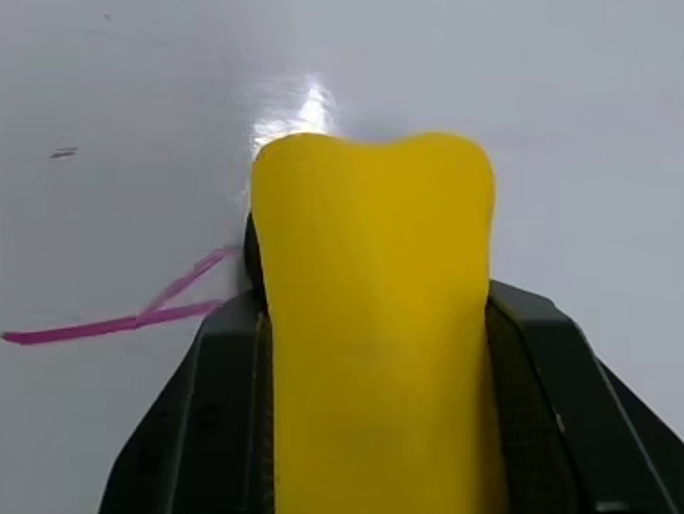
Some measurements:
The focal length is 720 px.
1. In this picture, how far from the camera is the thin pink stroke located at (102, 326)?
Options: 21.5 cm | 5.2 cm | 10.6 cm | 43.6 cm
10.6 cm
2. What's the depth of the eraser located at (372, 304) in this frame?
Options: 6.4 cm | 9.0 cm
9.0 cm
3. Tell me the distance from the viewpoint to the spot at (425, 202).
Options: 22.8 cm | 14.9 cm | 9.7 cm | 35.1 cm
9.7 cm
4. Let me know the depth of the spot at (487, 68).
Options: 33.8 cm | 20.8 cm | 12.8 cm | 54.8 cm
12.8 cm
